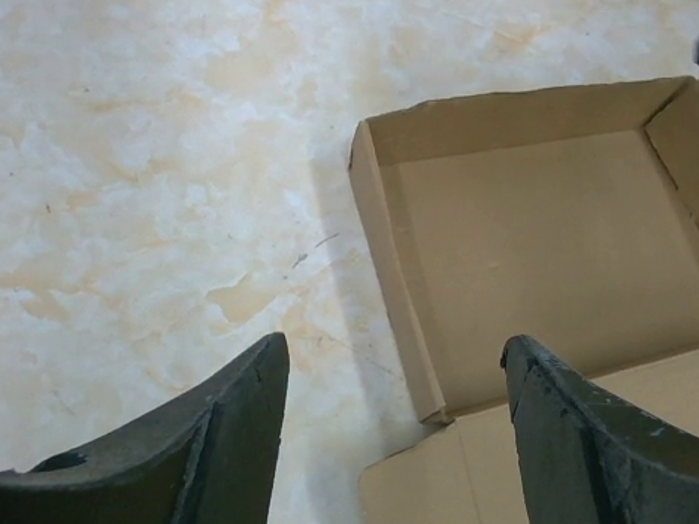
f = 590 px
> What depth does the camera see the spot at pixel (163, 421) at? Reply in plain English.
Looks like 9.4 cm.
> Estimate how far from the lens the spot at pixel (191, 153) is. Reply in plain English.
Somewhere near 41.0 cm.
> What's the camera-distance offset of the spot at pixel (444, 50) beyond the spot at pixel (457, 439)? Reply in plain English.
Just about 17.3 cm.
> How far off is the spot at pixel (617, 179) from whoever took this picture? Reply in plain English.
Around 43.9 cm.
> Estimate the camera's range to the spot at pixel (532, 281). Reply in plain English.
About 39.9 cm from the camera.
> I need to know if the spot at pixel (156, 182) is closer than 20 cm to the camera. Return a boolean.
False
